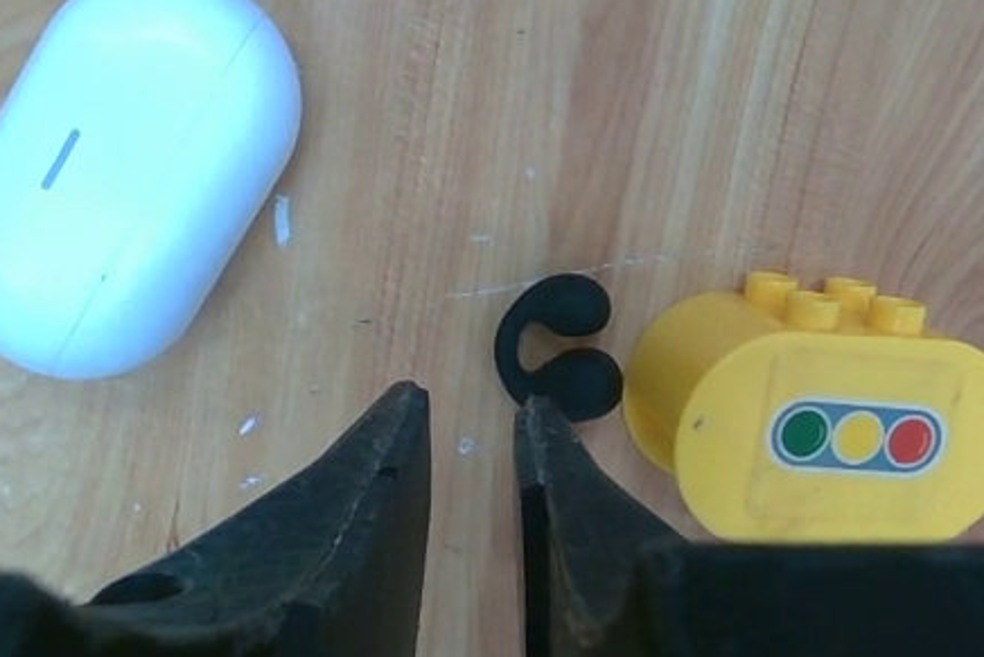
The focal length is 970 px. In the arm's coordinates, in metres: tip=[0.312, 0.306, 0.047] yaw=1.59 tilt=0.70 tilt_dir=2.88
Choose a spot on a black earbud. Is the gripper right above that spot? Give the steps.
Black earbud: at (567, 301)
Going straight down, the gripper lands at: (439, 358)
Offset right in the image: about 0.022 m
Offset up in the image: about 0.012 m
Image right, in the arm's axes = (cos(yaw), sin(yaw)) = (cos(1.59), sin(1.59)) = (-0.019, 1.000)
Image up, in the arm's axes = (-sin(yaw), cos(yaw)) = (-1.000, -0.019)
Move = offset right * image right + offset up * image up = 0.022 * (-0.019, 1.000) + 0.012 * (-1.000, -0.019) = (-0.012, 0.022) m
New position = tip + move = (0.312, 0.306) + (-0.012, 0.022) = (0.300, 0.328) m
Length of the move = sqrt((-0.012)^2 + 0.022^2) = 0.025 m
Lined up (within 0.02 m)? 0.025 >= 0.02, so no
